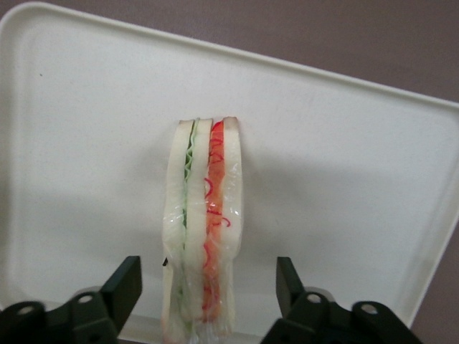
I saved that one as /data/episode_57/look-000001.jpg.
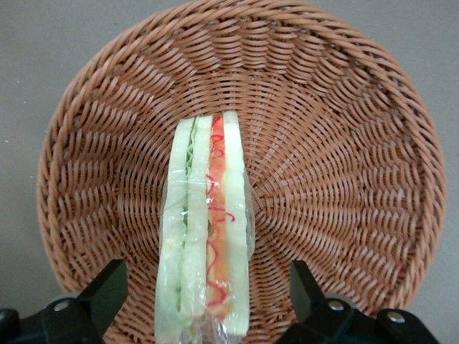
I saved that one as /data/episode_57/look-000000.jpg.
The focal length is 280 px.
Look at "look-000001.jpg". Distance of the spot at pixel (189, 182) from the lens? Approximately 17.5 centimetres.
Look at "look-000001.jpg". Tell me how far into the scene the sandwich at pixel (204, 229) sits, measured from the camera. Approximately 16.0 centimetres.
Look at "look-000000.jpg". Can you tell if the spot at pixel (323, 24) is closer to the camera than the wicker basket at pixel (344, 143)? Yes.
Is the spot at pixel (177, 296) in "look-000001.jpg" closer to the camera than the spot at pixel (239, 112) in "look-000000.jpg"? Yes.
